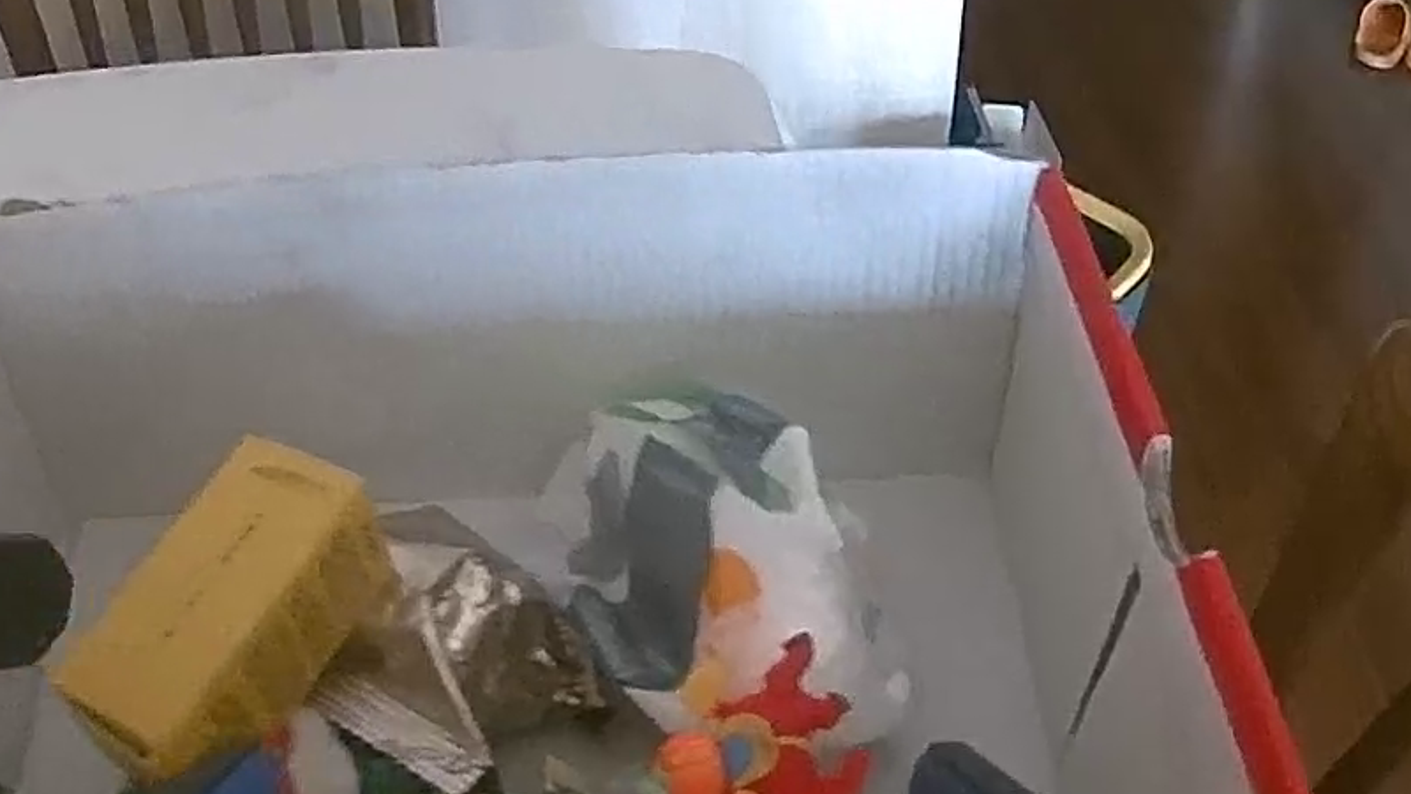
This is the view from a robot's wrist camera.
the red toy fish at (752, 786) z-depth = 9.0 inches
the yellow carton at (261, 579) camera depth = 9.7 inches
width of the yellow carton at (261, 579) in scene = 1.6 inches
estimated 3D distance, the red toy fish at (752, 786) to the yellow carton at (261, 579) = 3.9 inches
